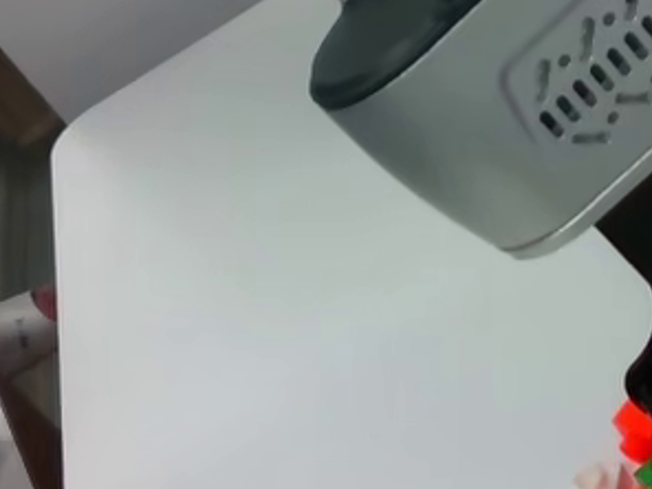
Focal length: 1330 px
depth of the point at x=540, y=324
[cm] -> roughly 45.6 centimetres
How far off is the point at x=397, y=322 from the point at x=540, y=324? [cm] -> roughly 6.3 centimetres
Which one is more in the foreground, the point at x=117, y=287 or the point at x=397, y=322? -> the point at x=397, y=322
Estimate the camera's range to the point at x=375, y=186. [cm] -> roughly 56.6 centimetres
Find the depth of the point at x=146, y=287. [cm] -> roughly 60.7 centimetres
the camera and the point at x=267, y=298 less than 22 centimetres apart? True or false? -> false
